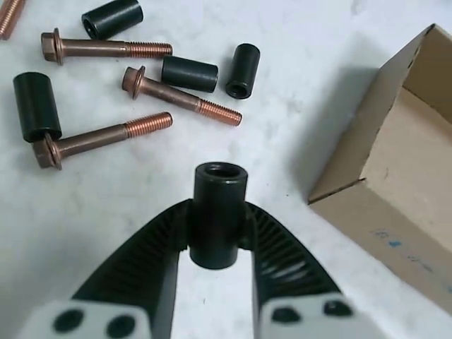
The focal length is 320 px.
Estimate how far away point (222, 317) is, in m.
0.163
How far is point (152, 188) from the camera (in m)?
0.176
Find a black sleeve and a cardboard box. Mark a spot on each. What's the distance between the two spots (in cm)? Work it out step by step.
Black sleeve: pixel (219, 205), depth ≈ 11.4 cm
Cardboard box: pixel (395, 169), depth ≈ 22.5 cm
Offset across the image ≈ 12.0 cm
Depth offset = 22.5 − 11.4 = 11.1 cm
Distance = √(offset across the image² + depth offset²) = √(12.0² + 11.1²) = 16.3 cm
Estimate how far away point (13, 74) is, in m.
0.178
